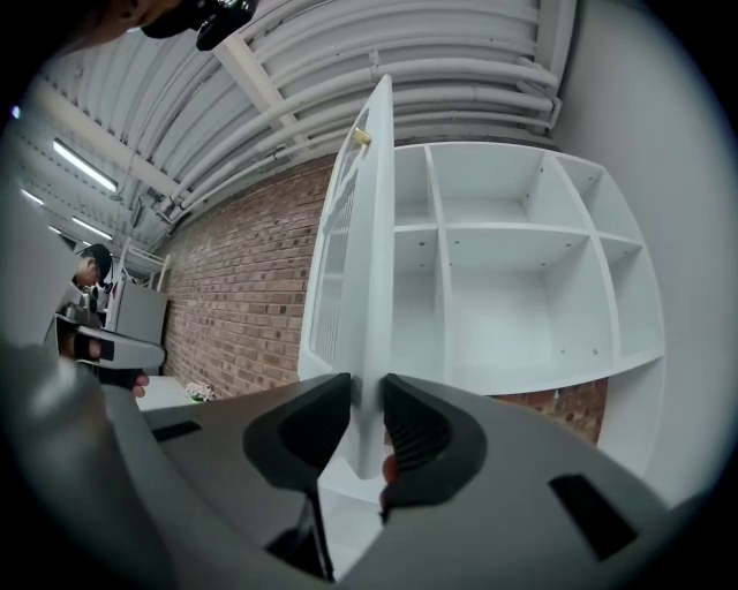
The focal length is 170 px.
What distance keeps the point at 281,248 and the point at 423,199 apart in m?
0.737

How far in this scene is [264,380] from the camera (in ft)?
2.272

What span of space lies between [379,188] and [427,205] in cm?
56.9

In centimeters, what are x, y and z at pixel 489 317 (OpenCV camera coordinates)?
(35.9, 7.6, 46.4)

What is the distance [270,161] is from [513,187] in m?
1.471

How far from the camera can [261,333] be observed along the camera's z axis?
2.497 ft

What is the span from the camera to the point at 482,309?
47.6 centimetres

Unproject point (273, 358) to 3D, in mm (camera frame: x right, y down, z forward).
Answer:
(-440, 304, 707)

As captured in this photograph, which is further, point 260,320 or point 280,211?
point 280,211

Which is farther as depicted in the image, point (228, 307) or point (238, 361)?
point (228, 307)

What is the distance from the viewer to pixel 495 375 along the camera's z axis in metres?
0.420

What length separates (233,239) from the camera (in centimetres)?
105.9

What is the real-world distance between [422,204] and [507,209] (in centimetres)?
33.0

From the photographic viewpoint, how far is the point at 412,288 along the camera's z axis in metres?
0.542

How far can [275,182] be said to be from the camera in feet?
3.627

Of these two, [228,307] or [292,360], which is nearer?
[292,360]

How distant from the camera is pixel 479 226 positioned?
311mm
